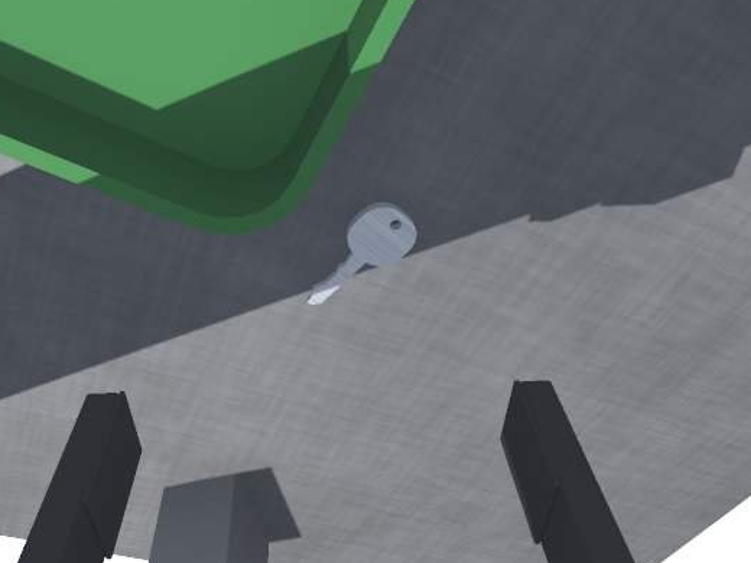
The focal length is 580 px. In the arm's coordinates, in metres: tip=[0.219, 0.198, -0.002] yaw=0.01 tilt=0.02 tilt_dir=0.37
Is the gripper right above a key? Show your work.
Key: pixel (370, 244)
Going straight down, the gripper lands at: (312, 237)
Error right in the image ≈ 0.020 m
Error up in the image ≈ -0.001 m
Image right, in the arm's axes = (cos(yaw), sin(yaw)) = (cos(0.01), sin(0.01)) = (1.000, 0.010)
Image up, in the arm's axes = (-sin(yaw), cos(yaw)) = (-0.010, 1.000)
Move = error right × image right + error up × image up = 0.020 × (1.000, 0.010) + (-0.001) × (-0.010, 1.000) = (0.020, -0.001) m
Goal = tip + move = (0.219, 0.198) + (0.020, -0.001) = (0.239, 0.197) m
Distance to move = √(0.020² + (-0.001)²) = 0.02002 m
Lined up (within 0.02 m)? 0.02002 ≥ 0.02, so no
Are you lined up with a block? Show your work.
Block: pixel (207, 547)
Going straight down, the gripper lands at: (312, 237)
Error right in the image ≈ -0.048 m
Error up in the image ≈ -0.132 m
Image right, in the arm's axes = (cos(yaw), sin(yaw)) = (cos(0.01), sin(0.01)) = (1.000, 0.010)
Image up, in the arm's axes = (-sin(yaw), cos(yaw)) = (-0.010, 1.000)
Move = error right × image right + error up × image up = -0.048 × (1.000, 0.010) + (-0.132) × (-0.010, 1.000) = (-0.047, -0.132) m
Goal = tip + move = (0.219, 0.198) + (-0.047, -0.132) = (0.172, 0.066) m
Distance to move = √((-0.047)² + (-0.132)²) = 0.140 m
Lined up (within 0.02 m)? 0.140 ≥ 0.02, so no
